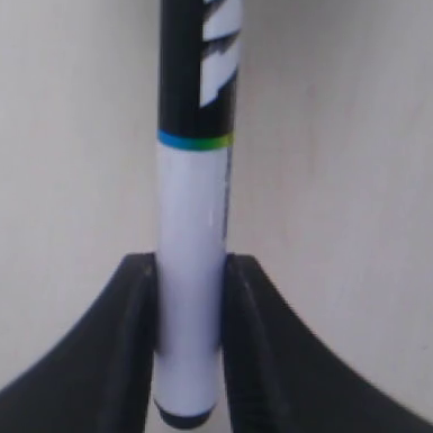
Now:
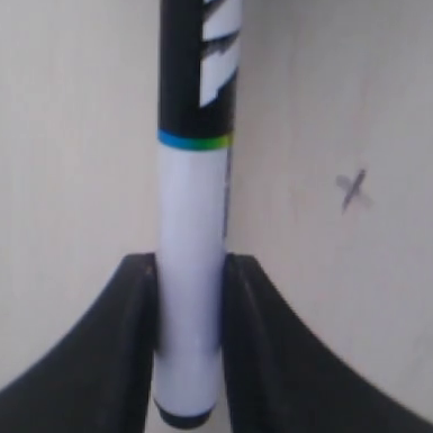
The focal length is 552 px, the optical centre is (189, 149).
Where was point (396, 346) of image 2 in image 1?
[395, 93]
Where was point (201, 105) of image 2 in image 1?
moved
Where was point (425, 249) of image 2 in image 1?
out of view
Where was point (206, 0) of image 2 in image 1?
moved
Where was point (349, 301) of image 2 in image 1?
[350, 52]
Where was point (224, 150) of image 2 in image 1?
moved
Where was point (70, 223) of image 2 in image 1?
[63, 22]
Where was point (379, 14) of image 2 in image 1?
out of view
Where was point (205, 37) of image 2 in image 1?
moved
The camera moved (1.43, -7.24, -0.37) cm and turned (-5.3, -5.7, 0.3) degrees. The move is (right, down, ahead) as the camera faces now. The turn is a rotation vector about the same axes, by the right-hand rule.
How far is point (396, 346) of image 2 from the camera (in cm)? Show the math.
Same point in image 1: (395, 93)
Lens distortion: small
Without the rotation = (395, 93) rotated by (5.3, 5.7, -0.3) degrees = (463, 36)
Shift in y = 36 - 346 = -310 px
Pixels from centre = 36 - 149 = -113 px
Depth = (focal length * move down - pixels from centre * move ahead) / shift = (552 * (-7.24) - (-113) * (-0.37)) / (-310) = (-3996.48 - 41.81) / (-310) = -4038.29 / (-310) = 13.0 cm
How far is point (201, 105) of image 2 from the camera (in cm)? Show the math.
Same point in image 1: it moved, so can't triangulate
Estimated depth ~ 8.9 cm
